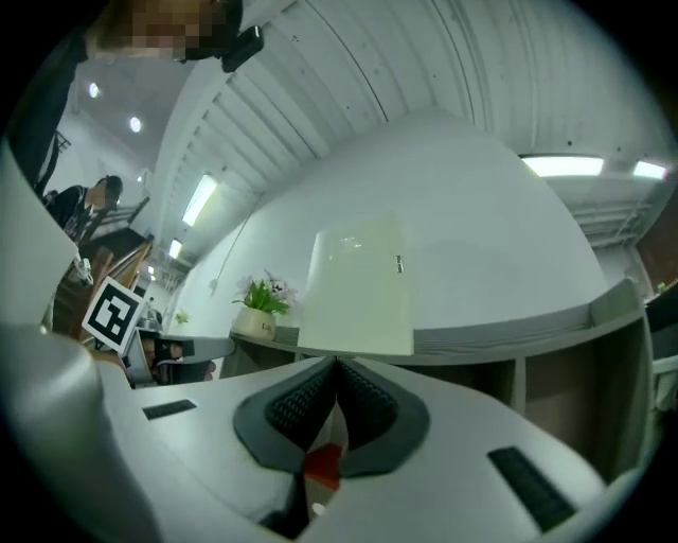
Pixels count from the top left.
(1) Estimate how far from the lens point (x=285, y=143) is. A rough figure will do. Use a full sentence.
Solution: Point (x=285, y=143) is at a depth of 129 centimeters.
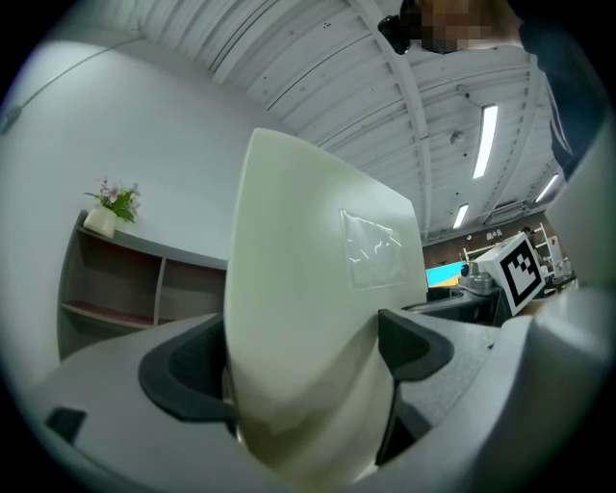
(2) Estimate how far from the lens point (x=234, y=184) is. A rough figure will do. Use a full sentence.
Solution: Point (x=234, y=184) is at a depth of 75 centimeters.
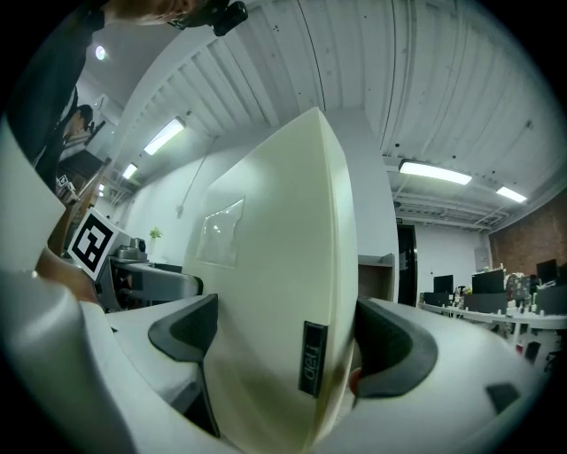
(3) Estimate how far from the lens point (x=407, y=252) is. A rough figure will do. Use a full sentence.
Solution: Point (x=407, y=252) is at a depth of 255 centimeters.
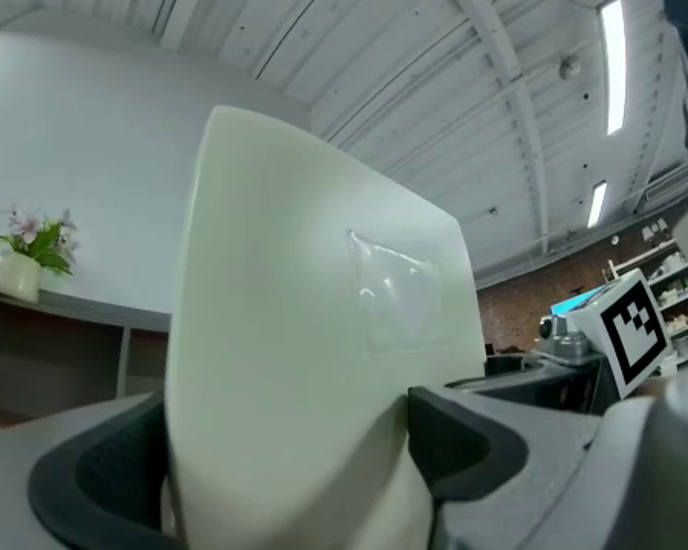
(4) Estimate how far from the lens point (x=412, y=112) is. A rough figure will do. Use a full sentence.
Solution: Point (x=412, y=112) is at a depth of 170 centimeters.
